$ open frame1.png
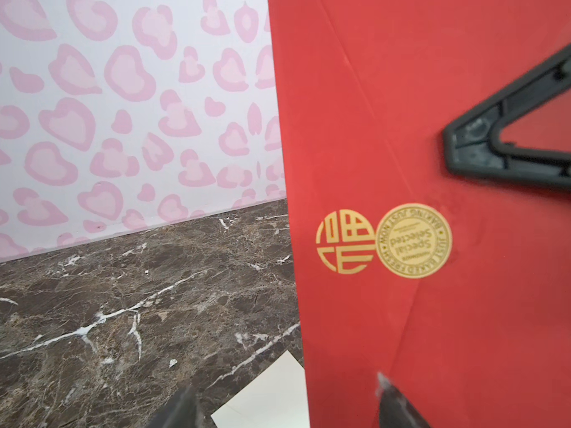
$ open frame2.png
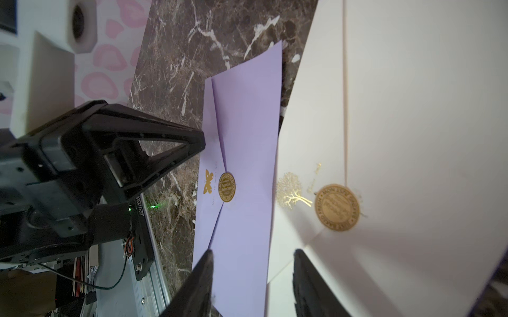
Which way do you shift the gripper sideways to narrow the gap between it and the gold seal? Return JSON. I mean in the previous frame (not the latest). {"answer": "right"}
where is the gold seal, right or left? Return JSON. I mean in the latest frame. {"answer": "right"}
